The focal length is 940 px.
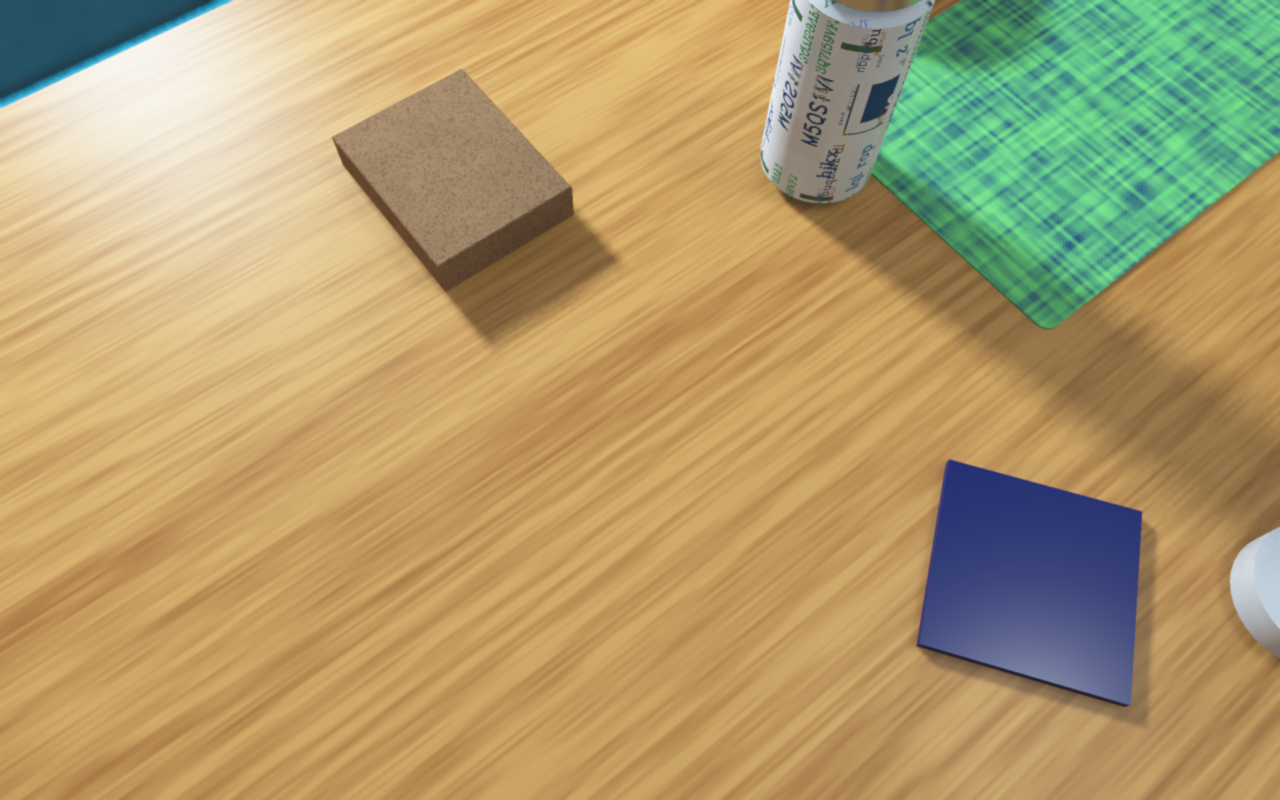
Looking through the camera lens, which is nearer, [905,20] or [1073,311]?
[905,20]

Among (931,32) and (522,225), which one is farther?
(931,32)

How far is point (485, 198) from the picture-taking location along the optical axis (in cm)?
51.5

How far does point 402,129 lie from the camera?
1.753ft

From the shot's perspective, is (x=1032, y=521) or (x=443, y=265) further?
(x=443, y=265)

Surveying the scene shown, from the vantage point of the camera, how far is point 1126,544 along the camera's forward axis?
0.457 metres

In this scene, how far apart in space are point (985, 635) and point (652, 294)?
242 mm

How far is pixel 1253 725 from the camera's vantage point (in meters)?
0.426

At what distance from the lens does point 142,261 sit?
0.522 m

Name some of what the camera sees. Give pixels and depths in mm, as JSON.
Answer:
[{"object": "box", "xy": [454, 178], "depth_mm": 520}]

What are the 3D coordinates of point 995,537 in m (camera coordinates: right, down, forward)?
(0.172, 0.067, 0.457)

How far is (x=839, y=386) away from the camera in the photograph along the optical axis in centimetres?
49.7

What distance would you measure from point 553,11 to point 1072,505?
0.433 meters

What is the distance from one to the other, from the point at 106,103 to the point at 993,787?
2.011 ft

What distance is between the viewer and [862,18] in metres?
0.426

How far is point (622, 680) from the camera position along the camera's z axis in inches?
16.89

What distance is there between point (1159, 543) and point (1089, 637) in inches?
2.64

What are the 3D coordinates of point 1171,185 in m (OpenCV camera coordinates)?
(0.315, -0.127, 0.560)
